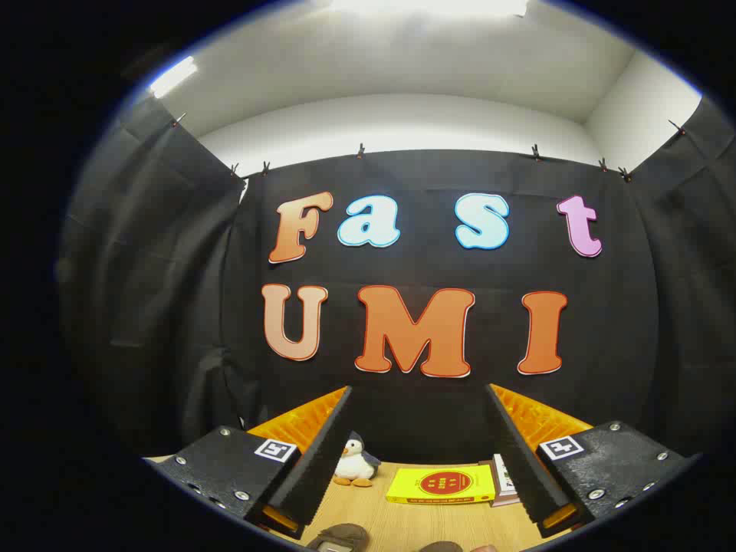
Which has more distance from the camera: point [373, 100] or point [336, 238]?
point [373, 100]
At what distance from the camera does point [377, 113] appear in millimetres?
1279 mm
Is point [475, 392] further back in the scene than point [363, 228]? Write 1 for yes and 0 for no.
0
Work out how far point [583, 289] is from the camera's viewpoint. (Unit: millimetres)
654 mm
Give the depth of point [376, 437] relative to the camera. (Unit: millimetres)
737 mm
